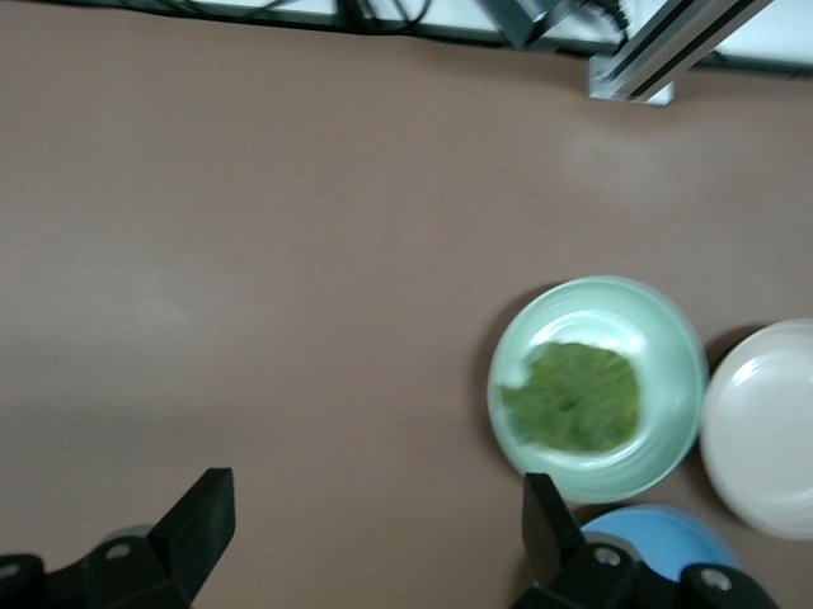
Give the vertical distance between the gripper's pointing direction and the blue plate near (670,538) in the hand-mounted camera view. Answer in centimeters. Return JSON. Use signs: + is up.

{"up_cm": -17.6}

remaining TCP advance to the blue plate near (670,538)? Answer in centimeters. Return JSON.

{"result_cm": 27.6}

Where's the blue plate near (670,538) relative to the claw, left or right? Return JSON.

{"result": "right"}

